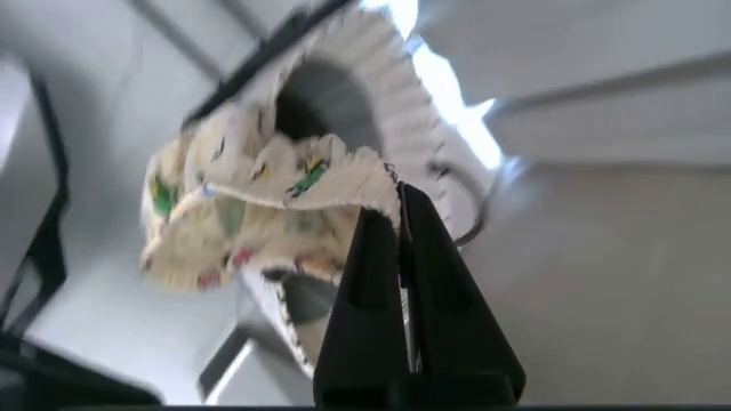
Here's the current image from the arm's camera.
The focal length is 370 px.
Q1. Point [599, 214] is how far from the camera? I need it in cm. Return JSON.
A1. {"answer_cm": 106.8}

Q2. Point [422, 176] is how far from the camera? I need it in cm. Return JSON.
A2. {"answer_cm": 61.4}

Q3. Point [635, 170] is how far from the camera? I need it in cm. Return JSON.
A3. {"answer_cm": 97.2}

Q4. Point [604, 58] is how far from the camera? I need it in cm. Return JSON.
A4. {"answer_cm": 73.0}

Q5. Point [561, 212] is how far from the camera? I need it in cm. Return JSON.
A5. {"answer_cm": 114.7}

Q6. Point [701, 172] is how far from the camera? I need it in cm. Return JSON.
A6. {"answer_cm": 86.7}

